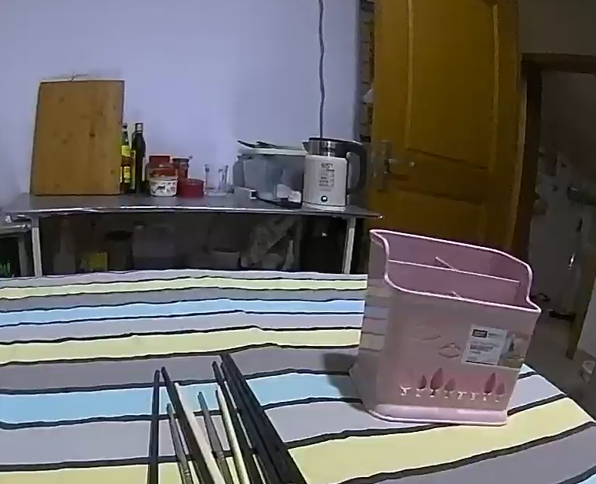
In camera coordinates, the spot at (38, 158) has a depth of 1.49 m.
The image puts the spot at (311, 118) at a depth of 1.95 m.
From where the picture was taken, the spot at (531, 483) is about 0.30 m away.
